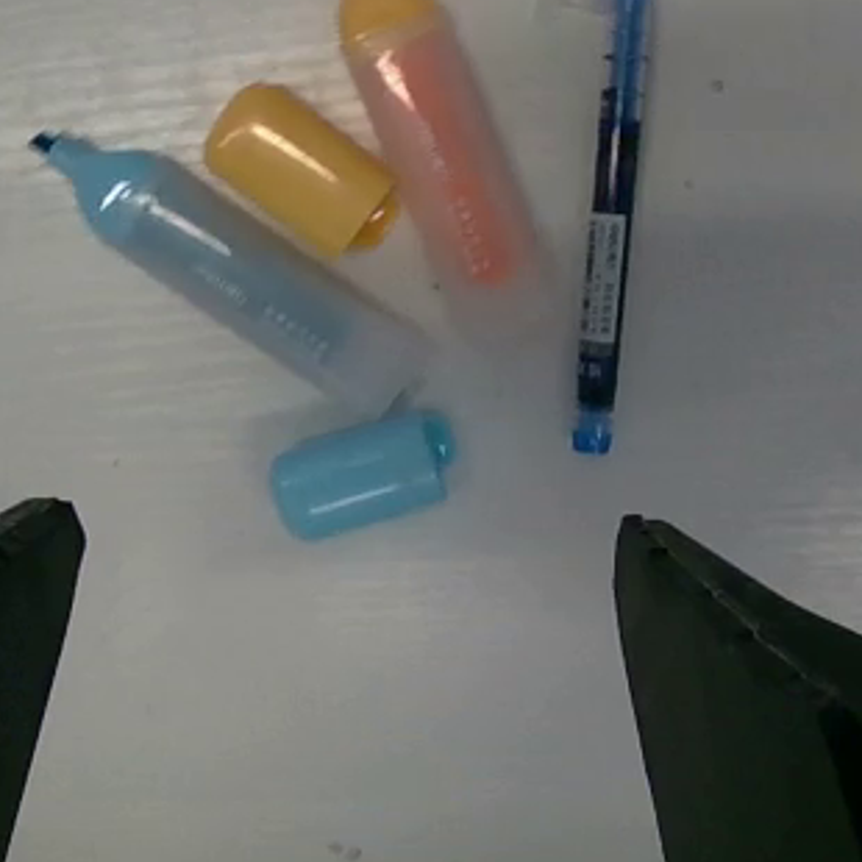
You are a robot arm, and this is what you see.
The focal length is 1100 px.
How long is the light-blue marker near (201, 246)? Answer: around 0.104 m
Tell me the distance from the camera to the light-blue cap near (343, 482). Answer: around 0.258 m
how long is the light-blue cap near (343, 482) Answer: around 0.046 m
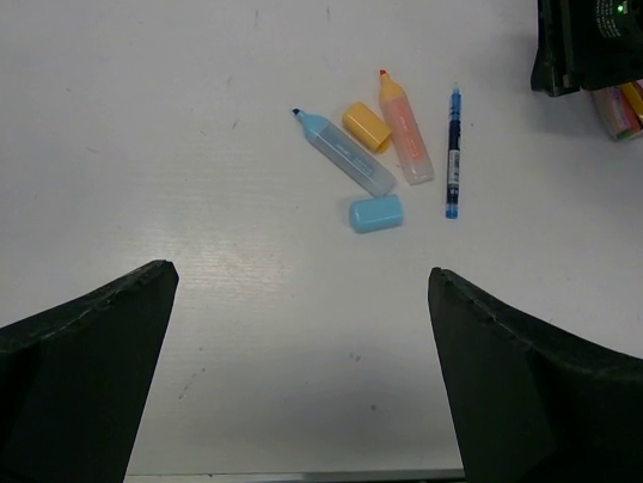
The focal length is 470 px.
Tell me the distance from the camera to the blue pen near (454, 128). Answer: around 0.401 m
